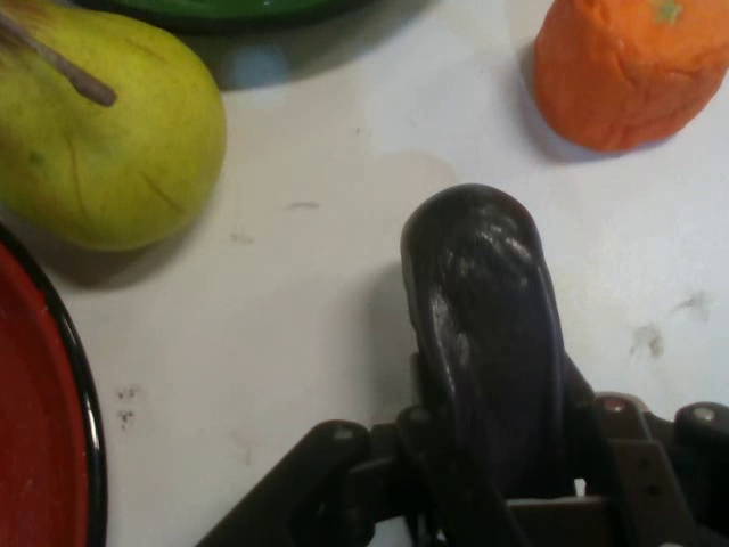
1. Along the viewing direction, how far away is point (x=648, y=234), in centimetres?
24.4 cm.
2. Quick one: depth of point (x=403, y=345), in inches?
9.3 in.
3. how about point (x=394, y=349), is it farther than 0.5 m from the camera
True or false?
False.
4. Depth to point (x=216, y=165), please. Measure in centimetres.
22.1 cm.
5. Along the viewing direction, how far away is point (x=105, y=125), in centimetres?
18.7 cm.
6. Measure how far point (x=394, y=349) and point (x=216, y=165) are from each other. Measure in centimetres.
8.5 cm.
